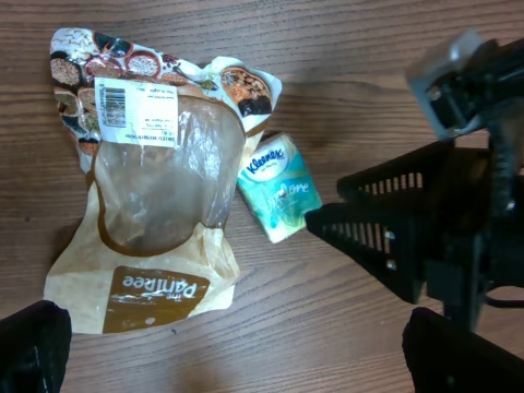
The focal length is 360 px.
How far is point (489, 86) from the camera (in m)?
0.140
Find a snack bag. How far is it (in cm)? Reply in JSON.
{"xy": [163, 116], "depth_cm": 21.9}
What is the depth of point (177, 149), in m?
0.229
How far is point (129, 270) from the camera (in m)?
0.248
